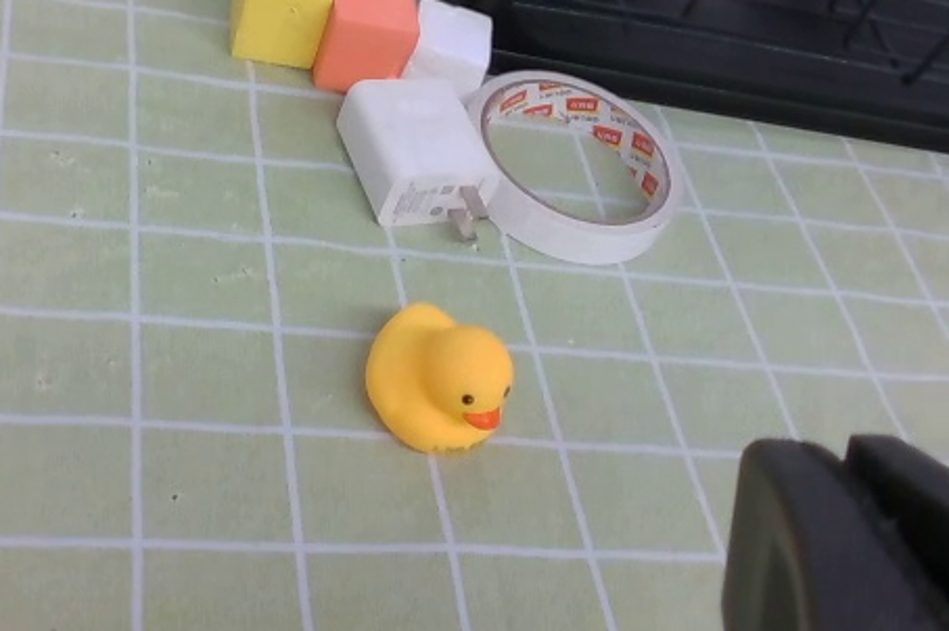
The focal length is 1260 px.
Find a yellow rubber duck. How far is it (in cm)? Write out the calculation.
Position in the image: (437, 372)
Edges: (408, 443), (462, 327)
Size in the image = √((462 − 408)² + (443 − 327)²) = 128 px
True size ≈ 4.1 cm
Depth = focal length × true size ÷ size in the image = 1260 × 4.1 ÷ 128 = 40.4 cm
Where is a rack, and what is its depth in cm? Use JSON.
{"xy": [897, 49], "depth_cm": 62.9}
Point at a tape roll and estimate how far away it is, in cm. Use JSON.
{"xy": [563, 237], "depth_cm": 48.3}
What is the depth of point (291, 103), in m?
0.506
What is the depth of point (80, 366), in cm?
39.5
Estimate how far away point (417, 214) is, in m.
0.475
